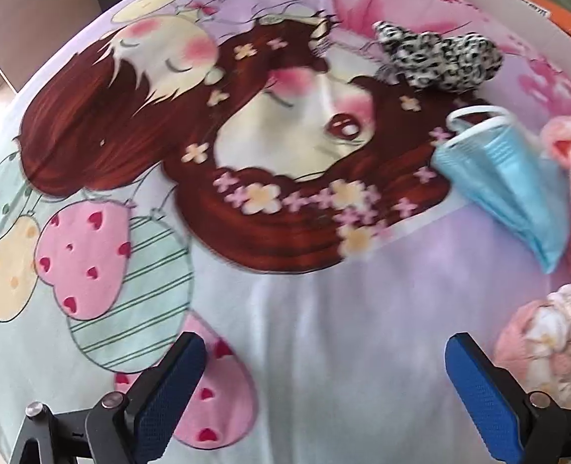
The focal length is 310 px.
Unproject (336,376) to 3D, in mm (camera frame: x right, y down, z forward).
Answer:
(20, 59, 114)

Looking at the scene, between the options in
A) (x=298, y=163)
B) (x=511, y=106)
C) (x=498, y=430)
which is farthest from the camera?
(x=511, y=106)

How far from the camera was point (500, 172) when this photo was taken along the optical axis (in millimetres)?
116

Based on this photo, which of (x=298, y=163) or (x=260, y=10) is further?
(x=260, y=10)

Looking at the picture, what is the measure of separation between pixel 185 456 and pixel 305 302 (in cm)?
8.8

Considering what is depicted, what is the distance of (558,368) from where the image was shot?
95 mm

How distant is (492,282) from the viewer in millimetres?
127

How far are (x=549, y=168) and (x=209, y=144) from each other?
0.181m

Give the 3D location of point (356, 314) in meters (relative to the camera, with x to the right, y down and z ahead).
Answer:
(0.029, 0.035, 0.123)

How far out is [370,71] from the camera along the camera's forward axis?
0.172 metres

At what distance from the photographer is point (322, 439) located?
10.5 cm

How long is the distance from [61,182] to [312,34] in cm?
18.3

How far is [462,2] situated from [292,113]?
28.7 cm

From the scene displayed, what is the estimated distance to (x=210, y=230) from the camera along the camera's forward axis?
0.136 m

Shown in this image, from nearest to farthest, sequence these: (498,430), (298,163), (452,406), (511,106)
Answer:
(498,430) → (452,406) → (298,163) → (511,106)

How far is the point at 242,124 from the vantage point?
0.155 m

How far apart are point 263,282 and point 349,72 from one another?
5.34 inches

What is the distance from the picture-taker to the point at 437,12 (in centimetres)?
21.4

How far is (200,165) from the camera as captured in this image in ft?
0.482

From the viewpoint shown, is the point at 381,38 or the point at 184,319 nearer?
the point at 184,319

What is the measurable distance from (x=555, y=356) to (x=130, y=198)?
0.222m

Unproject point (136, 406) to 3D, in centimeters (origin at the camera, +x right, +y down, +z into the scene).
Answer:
(-4.3, 4.6, 6.8)

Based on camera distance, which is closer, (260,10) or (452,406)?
(452,406)
